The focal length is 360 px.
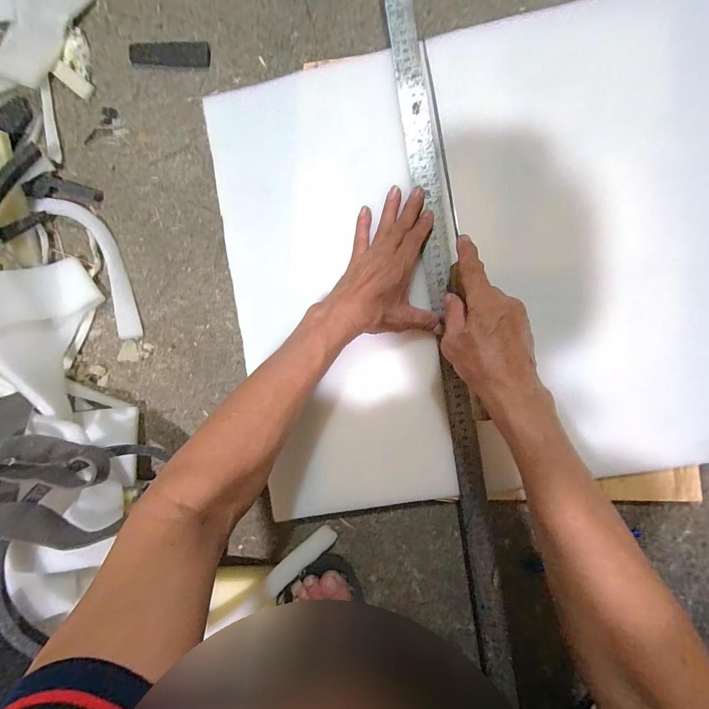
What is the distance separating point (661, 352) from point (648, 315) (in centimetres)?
4.5

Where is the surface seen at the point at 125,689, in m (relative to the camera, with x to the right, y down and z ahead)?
(-0.103, 0.151, 0.163)

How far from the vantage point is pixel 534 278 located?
416 mm

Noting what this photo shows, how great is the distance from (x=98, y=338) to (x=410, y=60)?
512 mm

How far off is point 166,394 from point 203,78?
40.3 cm

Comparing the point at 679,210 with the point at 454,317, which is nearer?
the point at 454,317

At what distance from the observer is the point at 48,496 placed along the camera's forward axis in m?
0.366

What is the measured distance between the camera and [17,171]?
1.450 ft

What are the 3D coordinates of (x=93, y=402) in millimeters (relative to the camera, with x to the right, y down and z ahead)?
(-338, 62, 467)

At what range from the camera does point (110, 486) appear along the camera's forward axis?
417mm

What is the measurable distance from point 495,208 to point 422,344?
17.8 centimetres

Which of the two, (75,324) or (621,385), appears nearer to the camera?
(621,385)

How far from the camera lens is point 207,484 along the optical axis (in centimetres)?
26.4

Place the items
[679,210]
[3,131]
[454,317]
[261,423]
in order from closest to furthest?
[261,423] < [454,317] < [679,210] < [3,131]

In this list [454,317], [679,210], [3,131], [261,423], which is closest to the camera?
[261,423]

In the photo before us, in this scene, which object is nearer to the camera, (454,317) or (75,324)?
(454,317)

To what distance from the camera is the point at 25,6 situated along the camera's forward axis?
45.8cm

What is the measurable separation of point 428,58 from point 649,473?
0.524 metres

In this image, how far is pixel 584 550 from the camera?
249mm

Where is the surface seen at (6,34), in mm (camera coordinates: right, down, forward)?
(-451, -415, 467)

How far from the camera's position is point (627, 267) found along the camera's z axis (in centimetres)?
39.6

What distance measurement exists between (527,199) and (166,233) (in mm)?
441

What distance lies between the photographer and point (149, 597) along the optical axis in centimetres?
20.1
